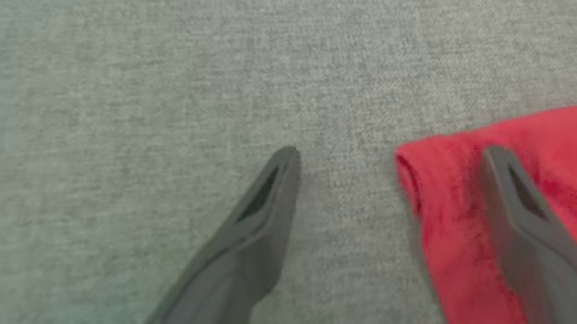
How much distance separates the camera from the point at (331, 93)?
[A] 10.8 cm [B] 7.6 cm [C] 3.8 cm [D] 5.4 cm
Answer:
[A] 10.8 cm
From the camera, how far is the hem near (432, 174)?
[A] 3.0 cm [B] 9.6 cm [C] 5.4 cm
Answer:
[B] 9.6 cm
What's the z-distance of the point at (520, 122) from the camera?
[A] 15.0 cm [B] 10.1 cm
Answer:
[B] 10.1 cm
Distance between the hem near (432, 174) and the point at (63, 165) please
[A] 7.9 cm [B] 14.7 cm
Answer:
[A] 7.9 cm
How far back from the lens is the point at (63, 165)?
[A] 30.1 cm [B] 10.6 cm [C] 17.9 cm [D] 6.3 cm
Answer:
[B] 10.6 cm
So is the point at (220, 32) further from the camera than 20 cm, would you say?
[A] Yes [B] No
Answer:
[B] No
